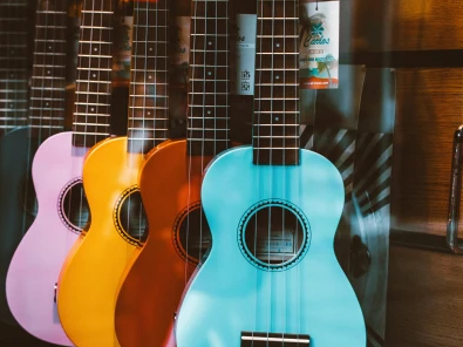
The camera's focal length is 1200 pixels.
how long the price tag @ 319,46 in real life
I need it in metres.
Roughly 0.1 metres at its longest.

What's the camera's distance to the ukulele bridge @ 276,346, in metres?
1.2 metres.

